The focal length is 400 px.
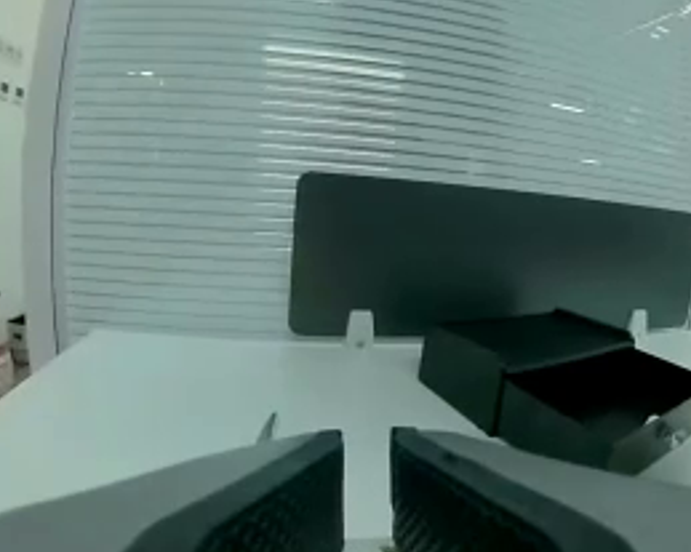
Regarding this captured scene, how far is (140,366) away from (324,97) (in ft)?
1.458

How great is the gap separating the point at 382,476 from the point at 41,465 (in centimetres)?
28.0

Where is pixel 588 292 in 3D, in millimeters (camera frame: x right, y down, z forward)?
(422, 34, 637)

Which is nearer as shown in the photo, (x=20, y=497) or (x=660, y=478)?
(x=20, y=497)

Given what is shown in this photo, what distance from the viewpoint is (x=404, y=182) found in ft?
1.819

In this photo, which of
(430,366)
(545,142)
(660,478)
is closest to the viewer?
(660,478)

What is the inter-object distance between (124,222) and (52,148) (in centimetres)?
16.0

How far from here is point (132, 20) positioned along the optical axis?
0.488 meters

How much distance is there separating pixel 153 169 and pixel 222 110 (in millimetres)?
132

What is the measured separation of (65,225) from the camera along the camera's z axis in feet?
1.746

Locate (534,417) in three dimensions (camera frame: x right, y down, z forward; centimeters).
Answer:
(16.5, 12.7, 32.8)

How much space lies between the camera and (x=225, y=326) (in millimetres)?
590

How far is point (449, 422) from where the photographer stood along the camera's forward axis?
403 mm

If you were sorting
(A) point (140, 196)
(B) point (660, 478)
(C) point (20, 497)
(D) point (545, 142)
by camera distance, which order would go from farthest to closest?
(D) point (545, 142)
(A) point (140, 196)
(B) point (660, 478)
(C) point (20, 497)

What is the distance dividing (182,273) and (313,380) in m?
0.251

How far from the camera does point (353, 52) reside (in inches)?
21.34

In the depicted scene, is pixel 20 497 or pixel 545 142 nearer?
pixel 20 497

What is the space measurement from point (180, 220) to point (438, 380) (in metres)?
0.413

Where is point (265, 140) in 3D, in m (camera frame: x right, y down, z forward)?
(-0.116, -0.195, 0.550)

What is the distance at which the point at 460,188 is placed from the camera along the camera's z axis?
567 millimetres

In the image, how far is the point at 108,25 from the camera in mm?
483

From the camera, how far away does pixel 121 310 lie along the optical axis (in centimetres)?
56.6

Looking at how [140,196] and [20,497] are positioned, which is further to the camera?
[140,196]
